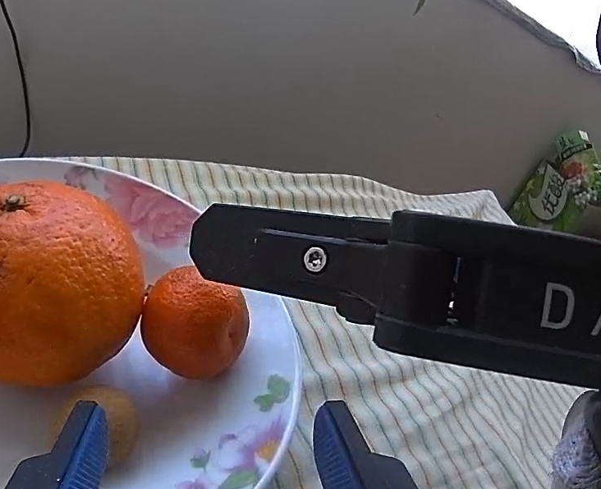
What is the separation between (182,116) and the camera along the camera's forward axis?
0.488 meters

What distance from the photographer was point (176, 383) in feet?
0.563

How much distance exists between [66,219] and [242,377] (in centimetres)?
8.0

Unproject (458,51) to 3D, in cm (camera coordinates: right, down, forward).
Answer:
(20.1, -23.6, 56.9)

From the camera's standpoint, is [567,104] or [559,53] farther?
[567,104]

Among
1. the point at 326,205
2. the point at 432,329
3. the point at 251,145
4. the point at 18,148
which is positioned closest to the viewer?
the point at 432,329

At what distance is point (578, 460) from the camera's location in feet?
0.322

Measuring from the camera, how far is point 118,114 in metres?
0.456

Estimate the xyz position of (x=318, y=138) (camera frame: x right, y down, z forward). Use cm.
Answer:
(2.3, -12.3, 57.9)

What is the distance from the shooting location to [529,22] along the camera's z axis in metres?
0.576

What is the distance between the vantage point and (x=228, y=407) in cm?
16.0

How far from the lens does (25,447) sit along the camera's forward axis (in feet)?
0.434

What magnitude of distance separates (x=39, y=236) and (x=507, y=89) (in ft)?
2.198

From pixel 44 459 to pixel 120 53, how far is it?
0.414 meters

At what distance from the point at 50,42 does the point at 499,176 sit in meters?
0.665

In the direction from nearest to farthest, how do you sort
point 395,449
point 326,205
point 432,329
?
point 432,329, point 395,449, point 326,205

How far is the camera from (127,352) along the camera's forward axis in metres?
0.180

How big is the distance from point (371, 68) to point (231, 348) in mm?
455

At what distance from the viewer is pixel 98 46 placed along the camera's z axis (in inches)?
15.84

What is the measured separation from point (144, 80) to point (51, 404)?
0.370 m

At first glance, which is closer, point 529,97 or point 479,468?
point 479,468

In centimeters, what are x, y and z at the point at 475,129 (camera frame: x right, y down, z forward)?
(25.2, -16.3, 67.3)

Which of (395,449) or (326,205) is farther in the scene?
(326,205)
